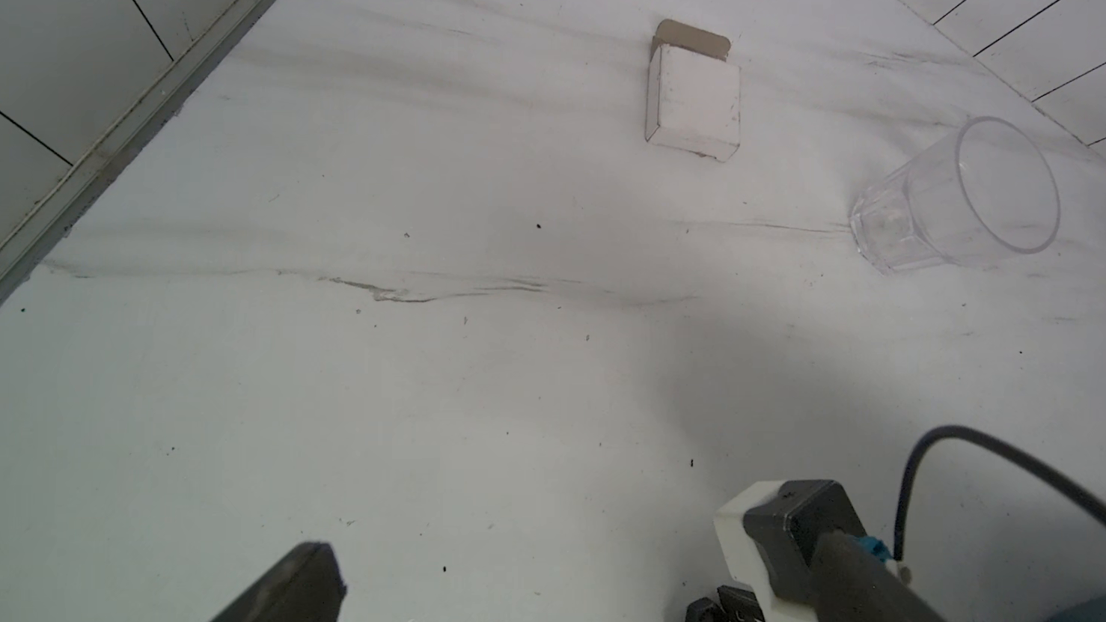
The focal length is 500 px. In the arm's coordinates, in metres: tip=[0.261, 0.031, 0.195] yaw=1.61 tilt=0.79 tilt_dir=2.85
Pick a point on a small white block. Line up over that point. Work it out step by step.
Small white block: pixel (693, 89)
Spot straight below the gripper: (447, 470)
Gap right in the image: about 0.148 m
Gap up in the image: about 0.224 m
Image right, in the arm's axes = (cos(yaw), sin(yaw)) = (cos(1.61), sin(1.61)) = (-0.039, 0.999)
Image up, in the arm's axes = (-sin(yaw), cos(yaw)) = (-0.999, -0.039)
Move = gap right * image right + gap up * image up = 0.148 * (-0.039, 0.999) + 0.224 * (-0.999, -0.039) = (-0.230, 0.139) m
Goal = tip + move = (0.261, 0.031) + (-0.230, 0.139) = (0.031, 0.170) m
Distance to move = sqrt((-0.230)^2 + 0.139^2) = 0.269 m
Lined up to begin with (within 0.02 m)? 0.269 >= 0.02, so no
